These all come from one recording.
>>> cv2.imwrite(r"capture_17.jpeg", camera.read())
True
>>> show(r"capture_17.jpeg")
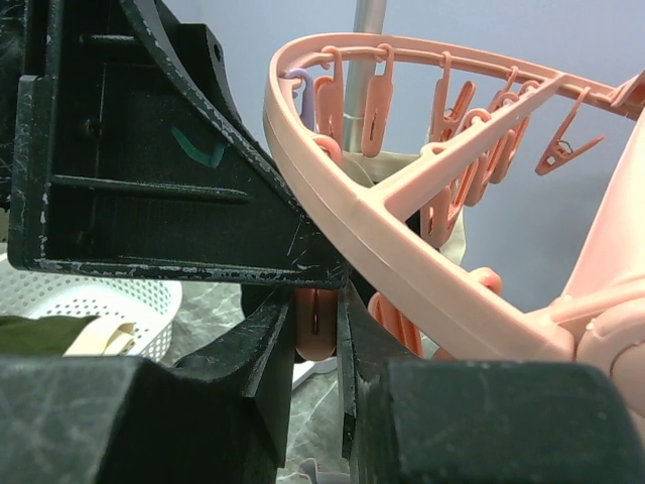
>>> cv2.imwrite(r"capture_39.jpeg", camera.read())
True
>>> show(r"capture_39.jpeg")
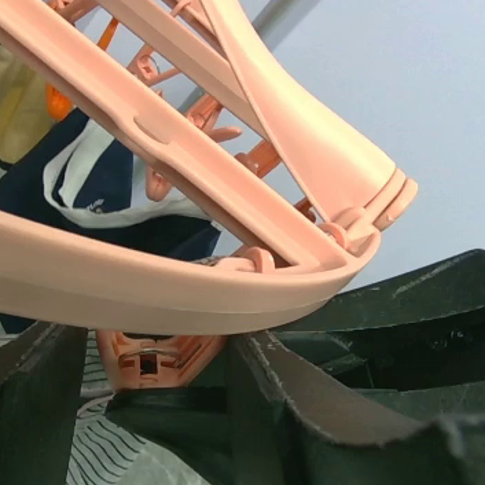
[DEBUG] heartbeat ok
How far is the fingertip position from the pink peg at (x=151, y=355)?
0.5in.
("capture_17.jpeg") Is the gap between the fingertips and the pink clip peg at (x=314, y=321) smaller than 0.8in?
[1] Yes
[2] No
2
